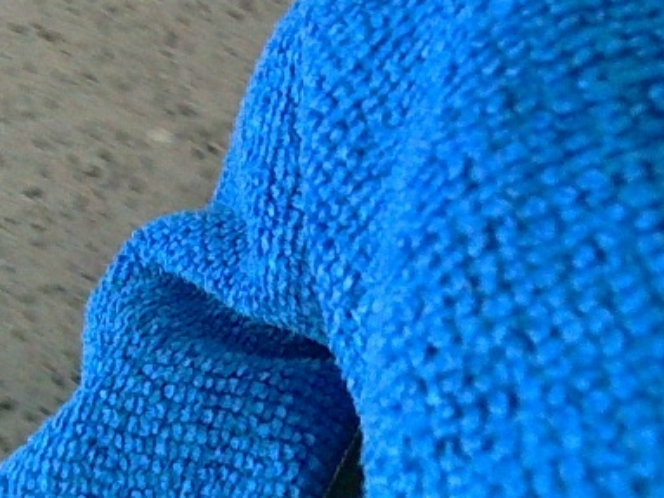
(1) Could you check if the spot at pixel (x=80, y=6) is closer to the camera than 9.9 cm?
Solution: no
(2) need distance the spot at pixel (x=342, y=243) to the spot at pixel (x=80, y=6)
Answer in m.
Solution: 0.105
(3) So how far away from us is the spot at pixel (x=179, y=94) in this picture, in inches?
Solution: 5.3
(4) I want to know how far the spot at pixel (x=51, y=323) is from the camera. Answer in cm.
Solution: 12.9
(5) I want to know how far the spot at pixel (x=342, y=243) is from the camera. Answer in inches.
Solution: 2.7
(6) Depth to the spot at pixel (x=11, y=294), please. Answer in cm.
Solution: 13.1
